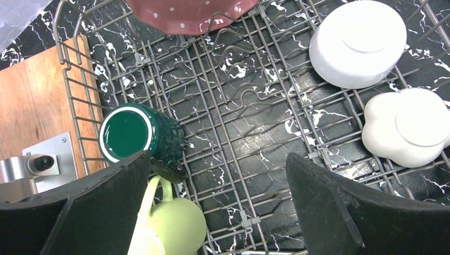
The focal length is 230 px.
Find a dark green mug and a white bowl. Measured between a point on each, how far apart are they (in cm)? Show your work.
Dark green mug: pixel (138, 129), depth: about 27.0 cm
White bowl: pixel (358, 41), depth: about 26.0 cm
Offset across the image: about 27.5 cm
Depth offset = 27.0 - 26.0 = 1.0 cm
Total distance = sqrt(offset across the image^2 + depth offset^2) = sqrt(27.5^2 + 1.0^2) = 27.5 cm
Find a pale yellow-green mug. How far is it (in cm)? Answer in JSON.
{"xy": [169, 234], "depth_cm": 24.4}
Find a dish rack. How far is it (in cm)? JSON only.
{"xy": [224, 77], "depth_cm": 35.6}
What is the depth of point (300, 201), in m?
0.124
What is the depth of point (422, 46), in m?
0.303
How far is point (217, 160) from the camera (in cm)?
34.1
